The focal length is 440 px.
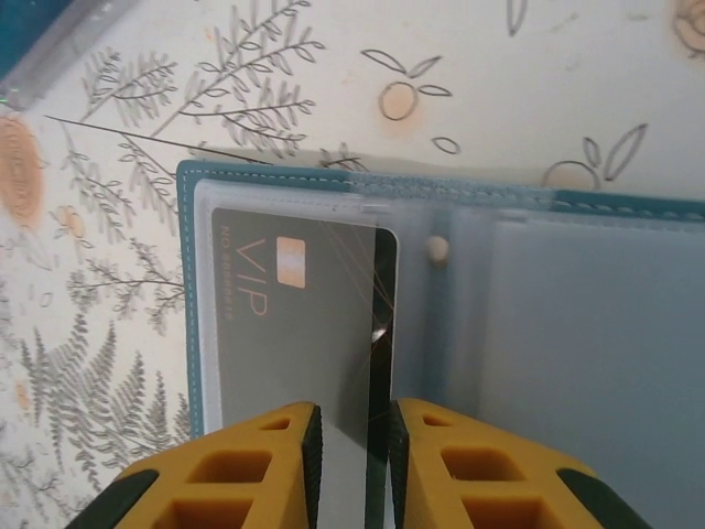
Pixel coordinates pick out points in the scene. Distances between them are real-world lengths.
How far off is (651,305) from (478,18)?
2.43 inches

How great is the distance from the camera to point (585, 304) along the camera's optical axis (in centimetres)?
8.0

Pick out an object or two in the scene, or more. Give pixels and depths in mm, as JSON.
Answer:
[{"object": "card holder", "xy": [551, 310], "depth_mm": 83}, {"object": "black VIP card", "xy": [277, 320], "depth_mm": 116}]

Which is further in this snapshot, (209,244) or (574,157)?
(209,244)

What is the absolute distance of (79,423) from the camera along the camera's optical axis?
20.0cm

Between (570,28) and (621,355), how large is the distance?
5.9 centimetres

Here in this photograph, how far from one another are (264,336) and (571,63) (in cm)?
9.5

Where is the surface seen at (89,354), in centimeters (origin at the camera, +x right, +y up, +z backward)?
(-11.2, -3.9, -18.3)

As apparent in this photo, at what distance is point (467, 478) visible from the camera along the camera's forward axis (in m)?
0.07

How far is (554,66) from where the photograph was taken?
3.05 inches

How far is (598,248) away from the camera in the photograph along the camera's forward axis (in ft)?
0.26

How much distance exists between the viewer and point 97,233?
163 mm

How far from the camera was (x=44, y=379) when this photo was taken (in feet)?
0.69

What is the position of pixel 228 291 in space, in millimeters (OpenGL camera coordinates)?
(-36, -8, -125)

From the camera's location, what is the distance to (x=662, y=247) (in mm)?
73

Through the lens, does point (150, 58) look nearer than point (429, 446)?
No

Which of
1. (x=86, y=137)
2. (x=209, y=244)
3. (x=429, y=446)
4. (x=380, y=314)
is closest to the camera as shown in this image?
(x=429, y=446)

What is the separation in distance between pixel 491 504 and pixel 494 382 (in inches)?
1.38
